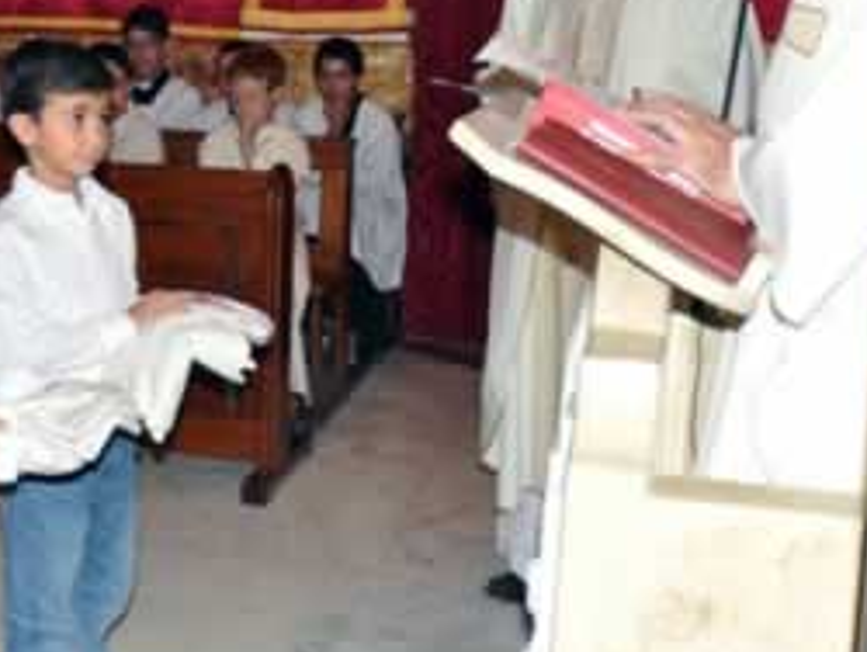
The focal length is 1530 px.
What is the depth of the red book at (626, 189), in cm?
144.7
